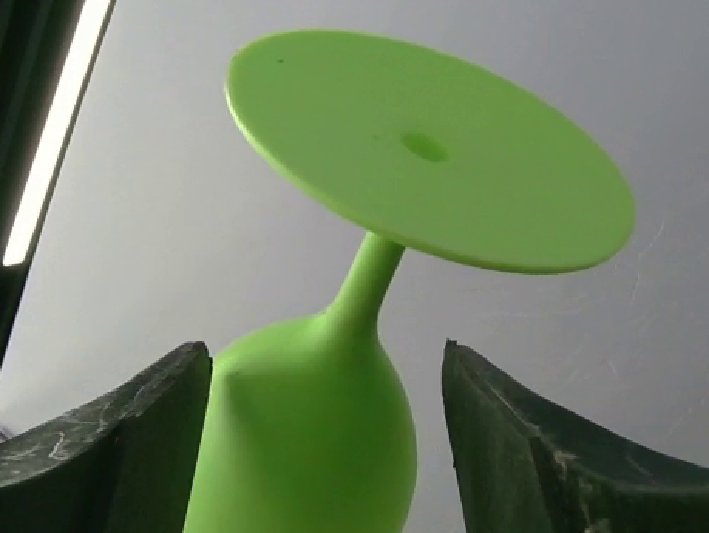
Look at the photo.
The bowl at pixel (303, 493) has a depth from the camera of 5.6 in.
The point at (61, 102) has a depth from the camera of 93.4 in.
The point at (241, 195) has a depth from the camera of 27.6 in.
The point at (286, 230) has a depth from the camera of 27.3 in.
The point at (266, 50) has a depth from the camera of 4.7 in.
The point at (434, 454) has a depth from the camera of 27.5 in.
